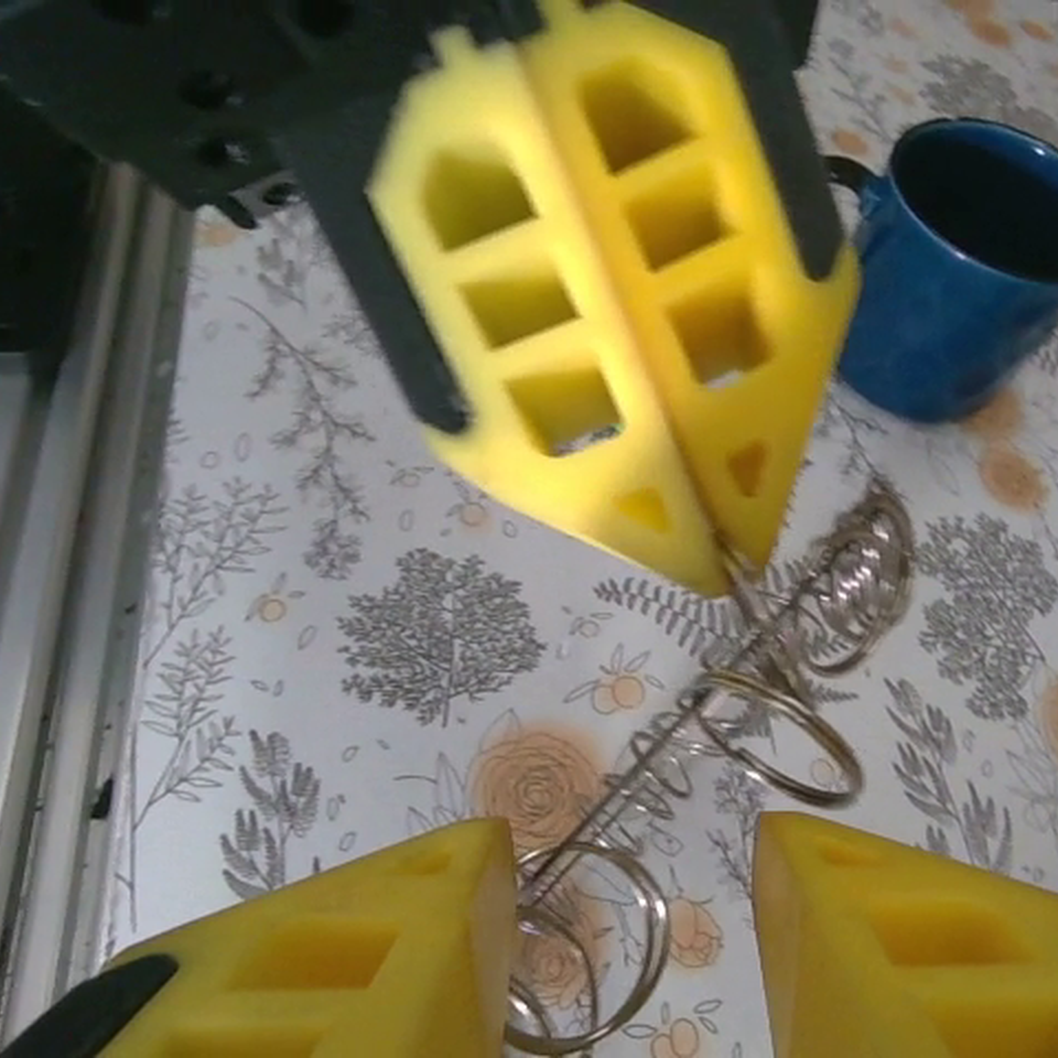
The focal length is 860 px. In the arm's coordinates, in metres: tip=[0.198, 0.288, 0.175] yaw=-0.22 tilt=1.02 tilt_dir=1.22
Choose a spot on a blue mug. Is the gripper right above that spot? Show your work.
Blue mug: pixel (984, 232)
Going straight down, the gripper lands at: (513, 986)
Gap right in the picture: about 0.174 m
Gap up in the picture: about 0.271 m
Picture right, in the arm's axes = (cos(yaw), sin(yaw)) = (cos(-0.22), sin(-0.22)) = (0.976, -0.218)
Picture up, in the arm's axes = (-sin(yaw), cos(yaw)) = (0.218, 0.976)
Move = gap right * picture right + gap up * picture up = 0.174 * (0.976, -0.218) + 0.271 * (0.218, 0.976) = (0.229, 0.227) m
New position = tip + move = (0.198, 0.288) + (0.229, 0.227) = (0.427, 0.515) m
Length of the move = sqrt(0.229^2 + 0.227^2) = 0.322 m
Lined up (within 0.02 m)? 0.322 >= 0.02, so no
